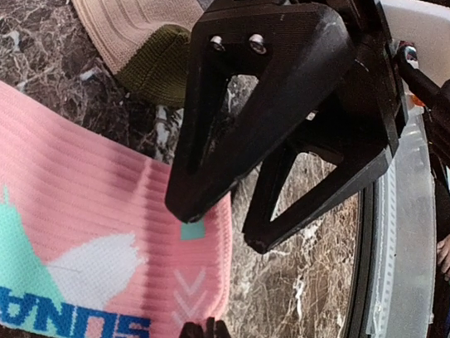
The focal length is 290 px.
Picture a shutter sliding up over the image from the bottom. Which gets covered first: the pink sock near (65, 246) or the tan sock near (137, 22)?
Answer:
the pink sock
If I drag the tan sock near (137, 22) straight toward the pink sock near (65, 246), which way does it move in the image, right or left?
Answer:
left
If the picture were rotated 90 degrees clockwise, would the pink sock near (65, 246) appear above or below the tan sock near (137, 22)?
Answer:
above
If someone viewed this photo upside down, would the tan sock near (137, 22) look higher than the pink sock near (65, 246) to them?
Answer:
no
